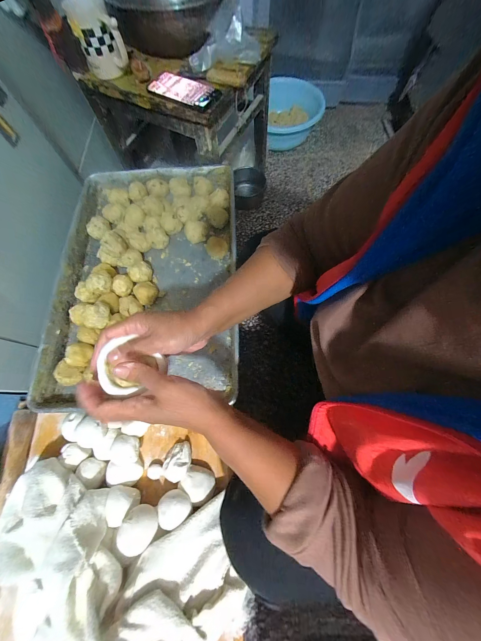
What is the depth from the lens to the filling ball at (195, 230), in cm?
55.1
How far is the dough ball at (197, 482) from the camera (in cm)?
38.8
